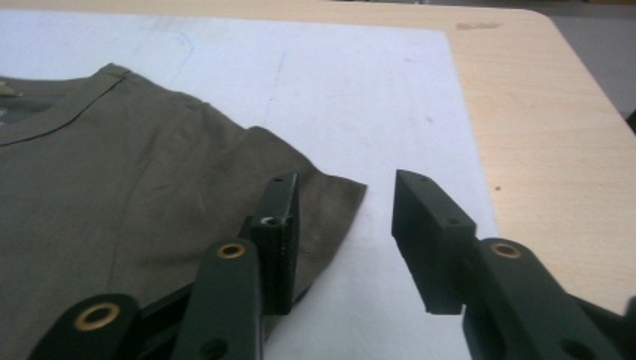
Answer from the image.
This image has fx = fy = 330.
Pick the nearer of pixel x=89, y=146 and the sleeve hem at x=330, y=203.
the sleeve hem at x=330, y=203
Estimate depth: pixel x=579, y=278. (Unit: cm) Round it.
14 cm
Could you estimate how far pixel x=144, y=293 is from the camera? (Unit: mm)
131 mm
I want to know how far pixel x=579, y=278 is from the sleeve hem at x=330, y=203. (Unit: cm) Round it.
11 cm
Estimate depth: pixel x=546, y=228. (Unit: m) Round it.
0.16 m
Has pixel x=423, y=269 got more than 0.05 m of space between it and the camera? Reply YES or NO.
YES
